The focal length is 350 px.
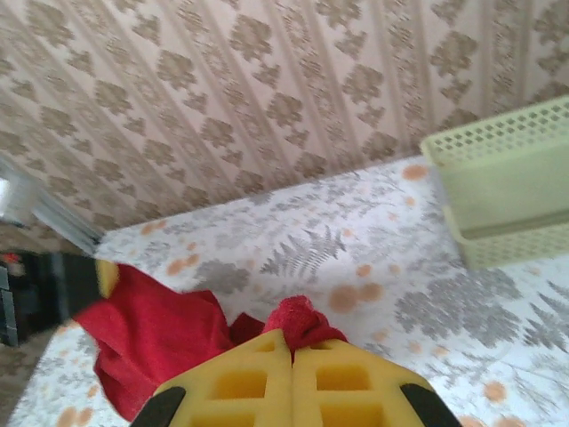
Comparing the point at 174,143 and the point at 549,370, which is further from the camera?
the point at 174,143

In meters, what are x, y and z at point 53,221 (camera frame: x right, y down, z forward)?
(-0.576, 0.019, 0.849)

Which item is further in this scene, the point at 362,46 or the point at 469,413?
the point at 362,46

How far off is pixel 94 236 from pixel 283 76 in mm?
684

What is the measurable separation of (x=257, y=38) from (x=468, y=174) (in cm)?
39.9

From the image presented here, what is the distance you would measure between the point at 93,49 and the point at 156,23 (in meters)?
0.12

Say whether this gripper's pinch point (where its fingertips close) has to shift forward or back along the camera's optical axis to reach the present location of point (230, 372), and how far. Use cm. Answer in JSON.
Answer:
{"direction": "back", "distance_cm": 2.2}

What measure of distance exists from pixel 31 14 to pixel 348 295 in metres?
0.64

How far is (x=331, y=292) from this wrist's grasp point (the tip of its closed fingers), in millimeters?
453

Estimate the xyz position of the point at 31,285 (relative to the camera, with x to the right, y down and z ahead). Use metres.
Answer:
(-0.192, 0.054, 0.258)

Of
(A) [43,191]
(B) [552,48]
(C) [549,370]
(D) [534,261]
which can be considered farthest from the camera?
(A) [43,191]

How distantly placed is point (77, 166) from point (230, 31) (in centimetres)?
47.2

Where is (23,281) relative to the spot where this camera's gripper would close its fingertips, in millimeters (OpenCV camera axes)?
(-196, 15, 160)

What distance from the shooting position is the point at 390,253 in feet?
1.75

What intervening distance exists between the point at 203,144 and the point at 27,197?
433 millimetres

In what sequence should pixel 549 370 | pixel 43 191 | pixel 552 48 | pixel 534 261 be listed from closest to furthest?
pixel 549 370 < pixel 534 261 < pixel 552 48 < pixel 43 191

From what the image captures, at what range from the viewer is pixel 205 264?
2.230 feet

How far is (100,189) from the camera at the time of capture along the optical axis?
807 mm

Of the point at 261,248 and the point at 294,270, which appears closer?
the point at 294,270

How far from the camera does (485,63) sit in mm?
536

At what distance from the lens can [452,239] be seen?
1.672 feet

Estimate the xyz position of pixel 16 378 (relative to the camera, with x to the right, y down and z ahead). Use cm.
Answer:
(-56.2, 34.3, 71.4)

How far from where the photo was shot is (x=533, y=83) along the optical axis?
1.820 feet

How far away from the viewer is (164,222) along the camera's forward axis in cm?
82.4

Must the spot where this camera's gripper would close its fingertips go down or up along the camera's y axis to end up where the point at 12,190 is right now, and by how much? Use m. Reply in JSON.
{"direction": "up", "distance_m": 0.053}

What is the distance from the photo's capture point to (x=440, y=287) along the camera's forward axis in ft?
1.55

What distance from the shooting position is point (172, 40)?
21.21 inches
